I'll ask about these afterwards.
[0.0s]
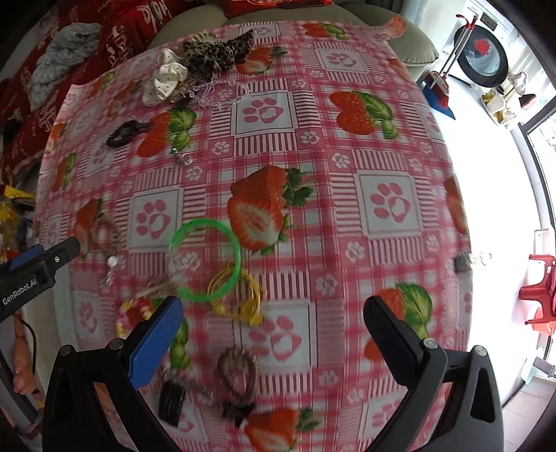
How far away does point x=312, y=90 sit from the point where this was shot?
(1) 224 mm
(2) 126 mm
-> 1
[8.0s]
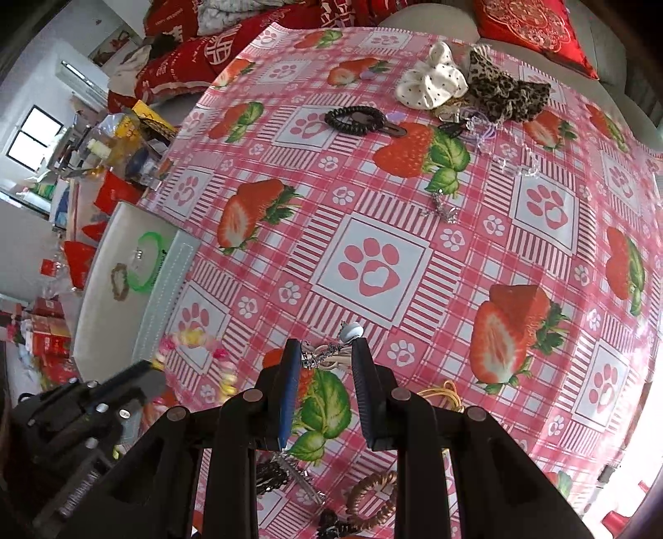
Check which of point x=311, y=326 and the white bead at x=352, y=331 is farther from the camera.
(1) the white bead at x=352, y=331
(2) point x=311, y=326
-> 2
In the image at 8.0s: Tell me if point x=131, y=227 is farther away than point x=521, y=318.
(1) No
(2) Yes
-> 2
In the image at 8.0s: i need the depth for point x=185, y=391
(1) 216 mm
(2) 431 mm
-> 1
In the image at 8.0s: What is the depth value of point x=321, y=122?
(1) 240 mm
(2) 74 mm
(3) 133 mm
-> 1
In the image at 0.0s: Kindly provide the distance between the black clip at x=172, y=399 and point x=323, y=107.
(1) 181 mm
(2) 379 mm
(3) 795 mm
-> 2
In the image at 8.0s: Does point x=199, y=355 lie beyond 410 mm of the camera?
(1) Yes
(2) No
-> 2
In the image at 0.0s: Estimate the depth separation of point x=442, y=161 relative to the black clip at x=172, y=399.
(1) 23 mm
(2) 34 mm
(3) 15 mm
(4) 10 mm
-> 2
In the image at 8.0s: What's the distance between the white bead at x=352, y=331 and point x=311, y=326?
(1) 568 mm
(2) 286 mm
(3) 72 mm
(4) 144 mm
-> 3
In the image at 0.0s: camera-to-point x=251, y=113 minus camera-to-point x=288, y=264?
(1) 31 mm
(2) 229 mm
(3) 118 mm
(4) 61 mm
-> 1
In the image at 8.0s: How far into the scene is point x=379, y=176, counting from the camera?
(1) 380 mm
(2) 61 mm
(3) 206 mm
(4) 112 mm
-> 3
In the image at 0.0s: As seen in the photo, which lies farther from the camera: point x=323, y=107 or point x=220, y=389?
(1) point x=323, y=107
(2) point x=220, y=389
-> 1
